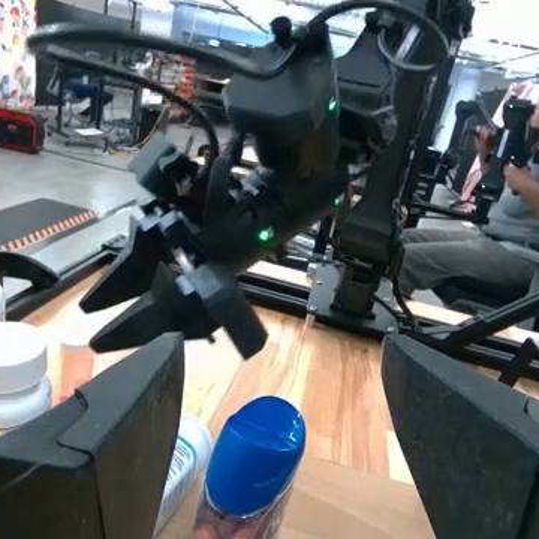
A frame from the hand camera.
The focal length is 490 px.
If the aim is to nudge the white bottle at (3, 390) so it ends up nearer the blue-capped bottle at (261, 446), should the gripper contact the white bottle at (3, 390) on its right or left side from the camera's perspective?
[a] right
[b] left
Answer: b
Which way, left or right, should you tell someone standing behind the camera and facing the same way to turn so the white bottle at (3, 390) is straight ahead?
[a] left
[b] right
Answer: a
